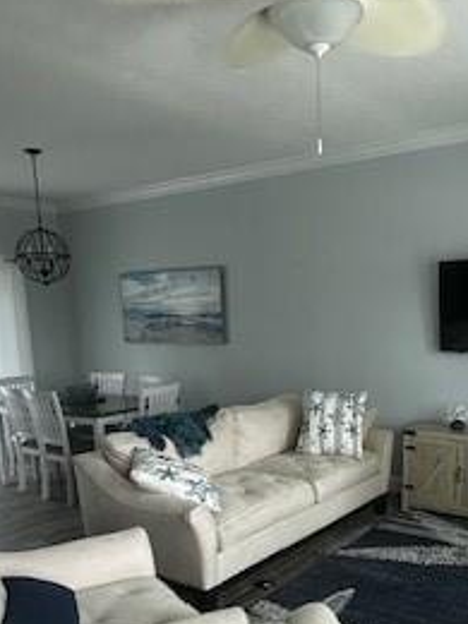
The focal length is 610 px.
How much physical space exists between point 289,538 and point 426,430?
1.35m

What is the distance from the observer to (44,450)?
4.96 meters

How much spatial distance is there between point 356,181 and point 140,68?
209 centimetres

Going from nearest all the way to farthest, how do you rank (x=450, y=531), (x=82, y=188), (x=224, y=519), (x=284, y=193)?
(x=224, y=519)
(x=450, y=531)
(x=284, y=193)
(x=82, y=188)

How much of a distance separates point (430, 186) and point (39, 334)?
434 cm

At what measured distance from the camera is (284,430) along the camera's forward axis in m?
4.28

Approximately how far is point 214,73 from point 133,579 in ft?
8.11

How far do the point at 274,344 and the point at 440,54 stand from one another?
9.06 ft

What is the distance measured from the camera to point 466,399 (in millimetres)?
4250

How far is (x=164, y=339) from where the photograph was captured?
627 cm

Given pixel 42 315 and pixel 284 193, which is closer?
pixel 284 193

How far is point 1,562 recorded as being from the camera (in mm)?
1998

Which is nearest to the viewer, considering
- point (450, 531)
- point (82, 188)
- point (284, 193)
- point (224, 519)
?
point (224, 519)

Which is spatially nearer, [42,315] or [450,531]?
[450,531]

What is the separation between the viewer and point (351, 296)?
4.88 meters

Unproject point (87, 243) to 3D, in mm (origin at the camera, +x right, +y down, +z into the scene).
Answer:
(-1534, -628, 7008)

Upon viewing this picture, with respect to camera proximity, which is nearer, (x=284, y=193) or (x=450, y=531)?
(x=450, y=531)

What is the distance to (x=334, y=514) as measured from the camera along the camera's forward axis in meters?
3.63

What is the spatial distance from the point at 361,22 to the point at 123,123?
2.48 meters

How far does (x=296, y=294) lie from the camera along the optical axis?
5223 mm

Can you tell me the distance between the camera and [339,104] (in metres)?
3.88

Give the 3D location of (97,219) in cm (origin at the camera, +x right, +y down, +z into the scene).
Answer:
(-140, -86, 691)

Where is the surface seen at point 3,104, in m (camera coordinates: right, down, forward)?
(-1.26, -1.08, 3.88)
